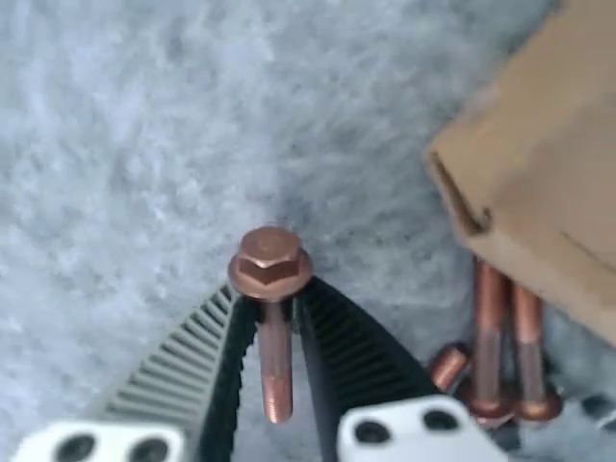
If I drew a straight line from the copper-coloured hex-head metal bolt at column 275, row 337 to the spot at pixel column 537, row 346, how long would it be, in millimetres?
82 millimetres

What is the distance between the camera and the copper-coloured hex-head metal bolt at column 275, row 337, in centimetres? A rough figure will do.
12 centimetres

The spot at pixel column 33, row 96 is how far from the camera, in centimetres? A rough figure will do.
11 centimetres

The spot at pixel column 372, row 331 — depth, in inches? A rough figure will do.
4 inches

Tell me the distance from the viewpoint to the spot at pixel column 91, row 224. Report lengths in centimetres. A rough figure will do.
13 centimetres

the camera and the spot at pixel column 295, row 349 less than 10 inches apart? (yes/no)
yes

